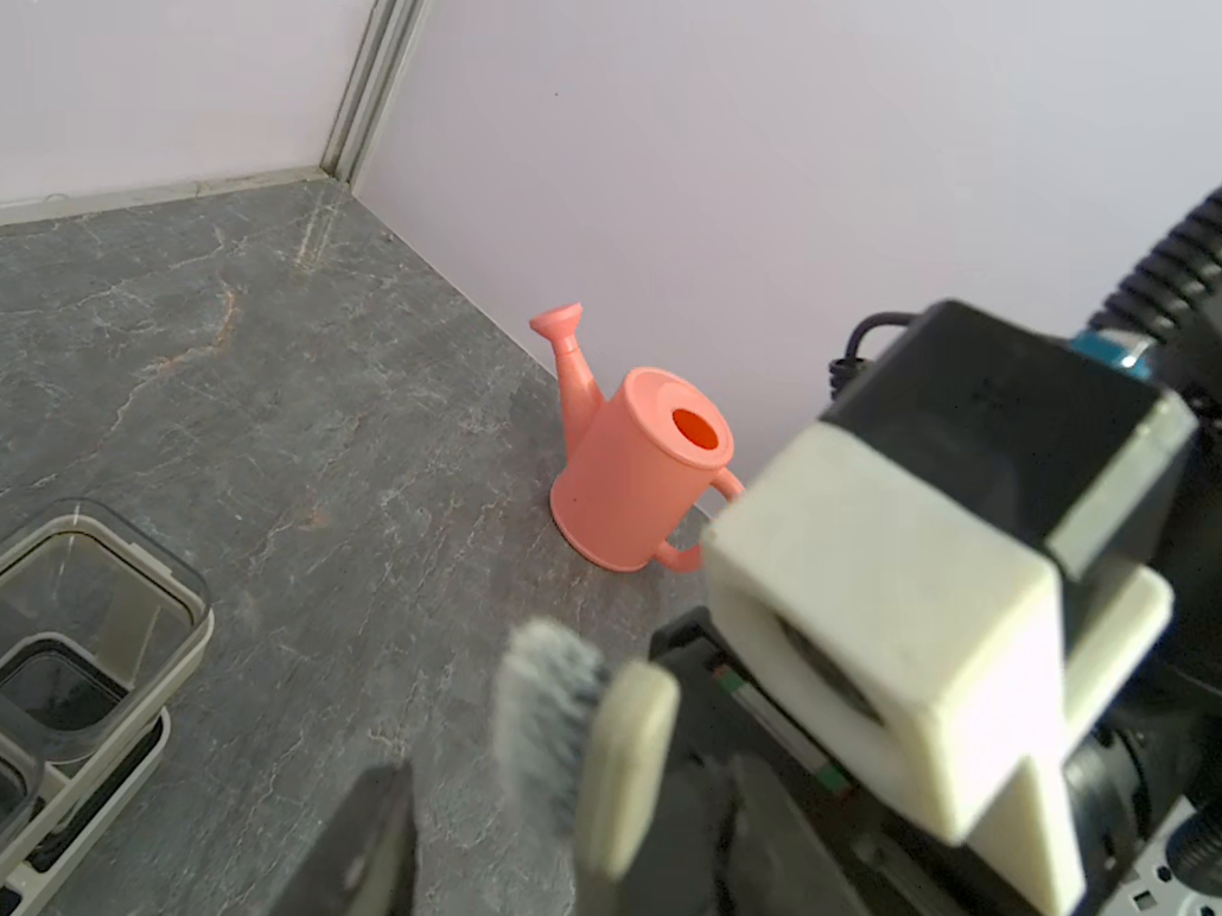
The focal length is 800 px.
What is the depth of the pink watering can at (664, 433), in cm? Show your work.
Actual size ≈ 11.8 cm
Edges: (568, 444), (727, 426)
Apparent size = √((727 − 568)² + (444 − 426)²) = 160 px
Distance = focal length × actual size / apparent size = 800 × 11.8 / 160 = 59.0 cm
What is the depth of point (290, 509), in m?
0.51
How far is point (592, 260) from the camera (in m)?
0.78
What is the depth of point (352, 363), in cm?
63.6
